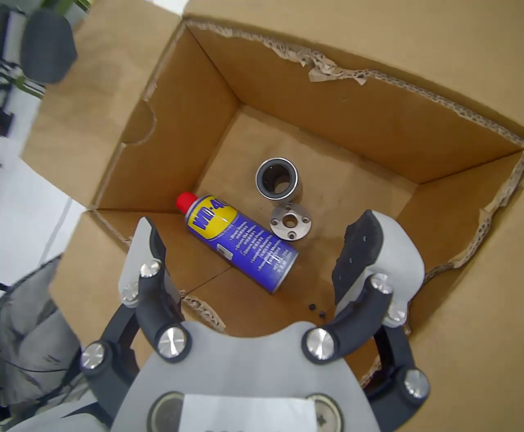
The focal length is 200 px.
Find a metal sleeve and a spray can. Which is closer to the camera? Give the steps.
Metal sleeve: pixel (280, 184), depth ≈ 29.0 cm
Spray can: pixel (241, 240), depth ≈ 24.6 cm
Comparison: 24.6 < 29.0
Answer: spray can
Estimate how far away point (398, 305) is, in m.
0.070
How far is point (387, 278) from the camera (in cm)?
6.9
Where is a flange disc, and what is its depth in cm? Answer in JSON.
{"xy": [291, 223], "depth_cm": 27.5}
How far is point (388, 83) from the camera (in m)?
0.125
